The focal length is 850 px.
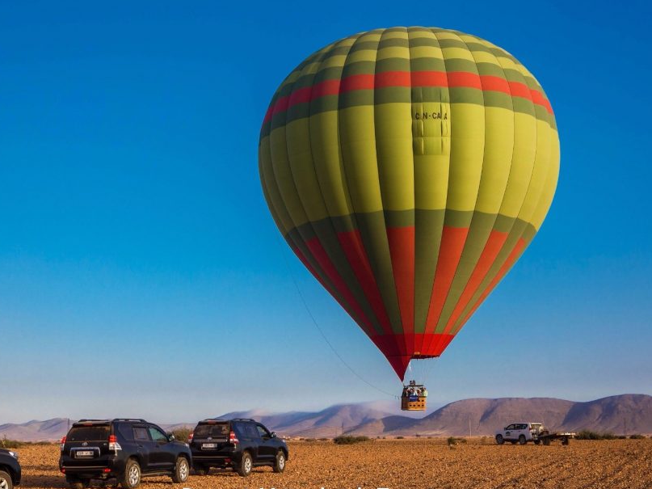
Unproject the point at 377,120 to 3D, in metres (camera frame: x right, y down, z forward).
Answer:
(2.12, -5.09, 34.94)

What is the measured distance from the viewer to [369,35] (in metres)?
39.0

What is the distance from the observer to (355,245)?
117ft

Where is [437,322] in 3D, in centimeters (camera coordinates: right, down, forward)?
(471, 327, 3602)

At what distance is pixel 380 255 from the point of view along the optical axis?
35.4 meters

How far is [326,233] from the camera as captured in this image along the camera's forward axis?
36253mm

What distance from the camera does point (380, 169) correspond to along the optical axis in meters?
34.9

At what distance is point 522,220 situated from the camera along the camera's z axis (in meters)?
36.8

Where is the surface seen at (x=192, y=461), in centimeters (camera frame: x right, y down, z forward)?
(-422, 685, 2697)

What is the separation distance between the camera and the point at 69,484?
78.9 ft

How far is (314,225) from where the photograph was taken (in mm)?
36598

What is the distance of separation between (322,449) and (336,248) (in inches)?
719

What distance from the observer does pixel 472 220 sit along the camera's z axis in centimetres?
3517

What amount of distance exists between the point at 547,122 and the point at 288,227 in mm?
12475

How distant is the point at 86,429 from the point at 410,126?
17957 millimetres

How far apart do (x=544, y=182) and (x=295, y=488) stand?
64.9ft

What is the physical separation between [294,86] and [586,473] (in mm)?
20326

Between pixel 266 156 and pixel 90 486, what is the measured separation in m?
18.5
